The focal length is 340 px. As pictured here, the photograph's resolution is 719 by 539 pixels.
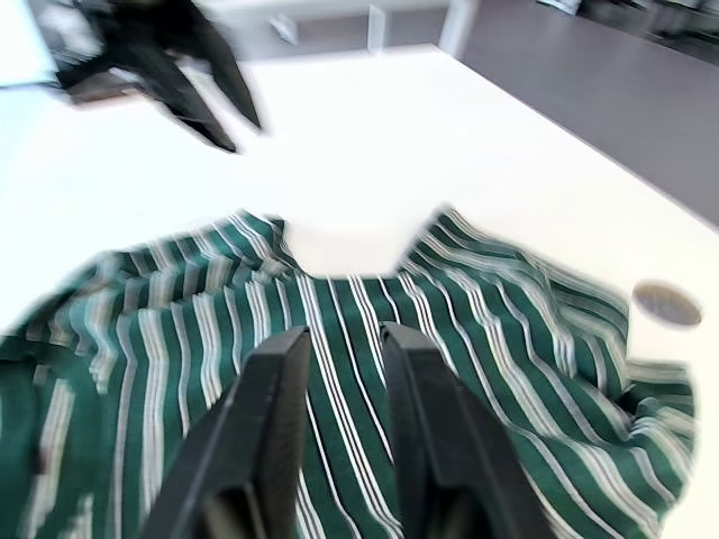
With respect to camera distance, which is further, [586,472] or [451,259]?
[451,259]

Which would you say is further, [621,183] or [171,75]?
[621,183]

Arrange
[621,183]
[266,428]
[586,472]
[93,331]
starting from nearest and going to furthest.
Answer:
[266,428]
[586,472]
[93,331]
[621,183]

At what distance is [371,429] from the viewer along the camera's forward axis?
21.2 cm

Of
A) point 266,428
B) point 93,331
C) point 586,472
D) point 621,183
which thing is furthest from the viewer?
point 621,183

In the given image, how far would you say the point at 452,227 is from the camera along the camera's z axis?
0.338 meters

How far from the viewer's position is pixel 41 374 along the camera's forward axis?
9.46 inches

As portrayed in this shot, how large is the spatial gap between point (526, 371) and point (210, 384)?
215 mm

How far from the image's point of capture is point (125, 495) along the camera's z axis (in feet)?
0.641

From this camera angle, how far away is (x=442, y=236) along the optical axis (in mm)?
329

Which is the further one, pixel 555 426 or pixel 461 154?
pixel 461 154

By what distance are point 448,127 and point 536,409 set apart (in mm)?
402

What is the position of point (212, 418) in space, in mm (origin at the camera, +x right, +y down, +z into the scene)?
(-27, 23, 63)

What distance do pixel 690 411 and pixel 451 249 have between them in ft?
0.645

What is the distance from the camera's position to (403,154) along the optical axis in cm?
43.5

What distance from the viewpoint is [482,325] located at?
10.01 inches

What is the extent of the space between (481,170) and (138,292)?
0.382 metres

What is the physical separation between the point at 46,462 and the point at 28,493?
0.018 m

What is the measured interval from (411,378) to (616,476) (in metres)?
0.185

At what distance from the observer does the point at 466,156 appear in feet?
1.405

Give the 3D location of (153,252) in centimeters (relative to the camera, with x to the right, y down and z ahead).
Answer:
(-18.6, -3.8, 31.2)

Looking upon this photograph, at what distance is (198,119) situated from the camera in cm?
20.6

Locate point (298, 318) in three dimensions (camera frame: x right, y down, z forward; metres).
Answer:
(-0.045, 0.019, 0.261)
